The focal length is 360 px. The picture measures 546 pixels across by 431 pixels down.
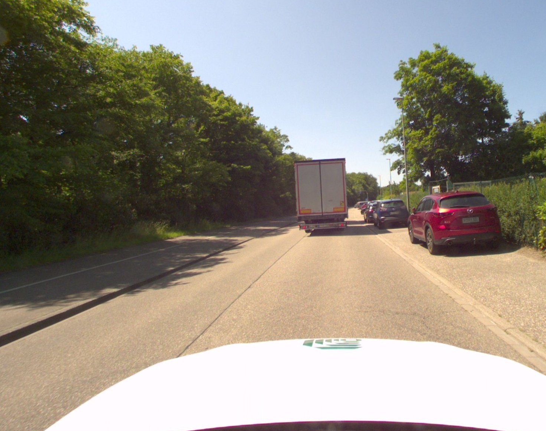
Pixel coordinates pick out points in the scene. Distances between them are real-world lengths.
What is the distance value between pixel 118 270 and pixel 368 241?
8.57 m

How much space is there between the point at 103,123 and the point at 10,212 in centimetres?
605

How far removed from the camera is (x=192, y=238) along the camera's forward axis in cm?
2075

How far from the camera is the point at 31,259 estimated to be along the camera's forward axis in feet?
41.8

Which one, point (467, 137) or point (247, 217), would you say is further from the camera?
point (247, 217)

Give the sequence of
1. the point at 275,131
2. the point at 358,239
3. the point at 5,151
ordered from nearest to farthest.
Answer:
the point at 5,151 < the point at 358,239 < the point at 275,131

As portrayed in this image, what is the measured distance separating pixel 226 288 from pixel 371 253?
501 cm

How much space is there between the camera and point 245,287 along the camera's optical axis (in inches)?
283

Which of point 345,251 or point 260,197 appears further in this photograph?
point 260,197

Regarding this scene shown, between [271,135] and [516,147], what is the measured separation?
91.6 ft

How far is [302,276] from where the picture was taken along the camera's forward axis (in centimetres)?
772

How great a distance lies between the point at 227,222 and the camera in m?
33.4

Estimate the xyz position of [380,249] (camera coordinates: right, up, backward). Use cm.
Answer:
(345, -107, -1109)

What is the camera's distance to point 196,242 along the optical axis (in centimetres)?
1846

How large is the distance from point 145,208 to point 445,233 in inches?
772

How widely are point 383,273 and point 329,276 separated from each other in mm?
1201

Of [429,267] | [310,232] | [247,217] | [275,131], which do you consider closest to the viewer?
[429,267]

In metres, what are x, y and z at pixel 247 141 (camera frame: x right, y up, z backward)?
(-2.06, 6.47, -32.23)

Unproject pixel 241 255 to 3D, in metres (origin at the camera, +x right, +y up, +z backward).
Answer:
(-0.98, -1.35, -12.64)

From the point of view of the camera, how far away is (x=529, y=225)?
26.6 feet

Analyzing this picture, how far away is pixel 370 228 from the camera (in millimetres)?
20399

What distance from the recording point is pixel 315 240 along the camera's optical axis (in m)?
15.4
